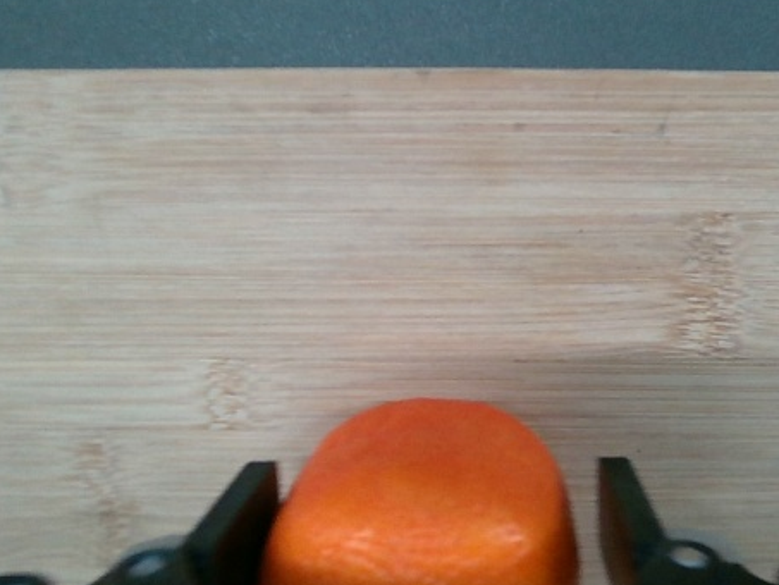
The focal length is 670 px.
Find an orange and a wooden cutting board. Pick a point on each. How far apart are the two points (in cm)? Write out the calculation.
Orange: at (418, 530), depth ≈ 11.7 cm
Wooden cutting board: at (444, 236), depth ≈ 16.9 cm
Offset across the image ≈ 5.4 cm
Depth offset = 16.9 - 11.7 = 5.2 cm
Straight-line distance = sqrt(offset across the image^2 + depth offset^2) = sqrt(5.4^2 + 5.2^2) = 7.5 cm
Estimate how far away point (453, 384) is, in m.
0.172
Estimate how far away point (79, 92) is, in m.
0.167
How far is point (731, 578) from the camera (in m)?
0.110
